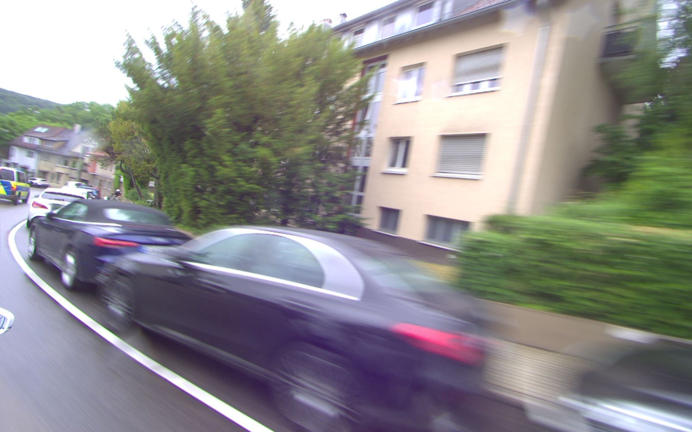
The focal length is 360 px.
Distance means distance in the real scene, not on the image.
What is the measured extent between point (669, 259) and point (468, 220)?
713 cm

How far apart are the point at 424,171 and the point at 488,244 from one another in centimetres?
772

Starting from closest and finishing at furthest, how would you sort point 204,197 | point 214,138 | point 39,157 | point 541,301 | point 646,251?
point 646,251 → point 541,301 → point 214,138 → point 204,197 → point 39,157

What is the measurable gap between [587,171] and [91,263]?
14.4 meters

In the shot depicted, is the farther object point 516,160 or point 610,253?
point 516,160

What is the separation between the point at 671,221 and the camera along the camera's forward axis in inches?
215

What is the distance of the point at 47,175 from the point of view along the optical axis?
209 ft

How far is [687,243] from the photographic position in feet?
13.9

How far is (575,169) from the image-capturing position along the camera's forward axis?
1200cm

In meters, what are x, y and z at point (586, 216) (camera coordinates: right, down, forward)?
(4.46, -0.17, 6.63)

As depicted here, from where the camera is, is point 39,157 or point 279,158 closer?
point 279,158

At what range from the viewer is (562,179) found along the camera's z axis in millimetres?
11333

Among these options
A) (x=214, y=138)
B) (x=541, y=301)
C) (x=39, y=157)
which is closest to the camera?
(x=541, y=301)

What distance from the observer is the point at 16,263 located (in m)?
6.74

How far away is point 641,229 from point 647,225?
1.25 m

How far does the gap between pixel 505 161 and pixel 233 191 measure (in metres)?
8.10

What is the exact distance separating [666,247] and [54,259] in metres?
8.99

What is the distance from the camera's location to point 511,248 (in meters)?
5.48

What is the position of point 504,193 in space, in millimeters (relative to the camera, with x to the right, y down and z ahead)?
(4699, -936, 10641)

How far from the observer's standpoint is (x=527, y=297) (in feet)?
17.8

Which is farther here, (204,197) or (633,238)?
(204,197)

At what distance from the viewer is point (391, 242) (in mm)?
13877

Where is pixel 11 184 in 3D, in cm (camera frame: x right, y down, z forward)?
(-1826, -217, 1932)
